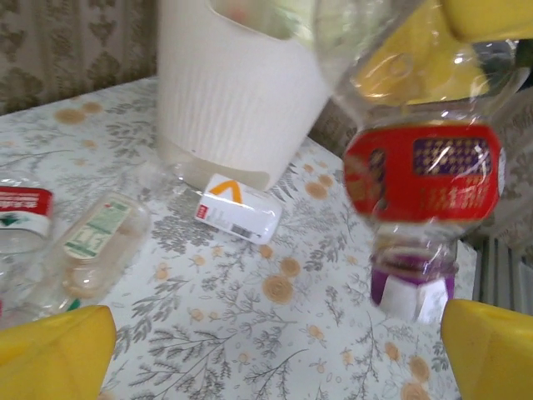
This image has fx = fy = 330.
Pulled directly away from the camera, would the green-and-white label seen at (87, 242) lead the way ahead of the red label seen at (413, 174)?
Yes
If paper is unrolled rightward across the image from beyond both, which of the green-and-white label seen at (87, 242) or the red label seen at (413, 174) vanishes under it first?
The green-and-white label
Which side of the image centre is crowded by the green-and-white label seen at (87, 242), right or left?
Left
Suppose the photo is turned upside down. Does the red label seen at (413, 174) end up nearer the top than the green-and-white label seen at (87, 242)?
No
In 'the red label seen at (413, 174) is ___ the camera than the green-and-white label seen at (87, 242)', which phrase, farther from or closer to, would make the sentence wrong?
Farther from
Which side should I shove the red label seen at (413, 174) from, left or right, so it slides out of the frame across the closer side edge?
Left
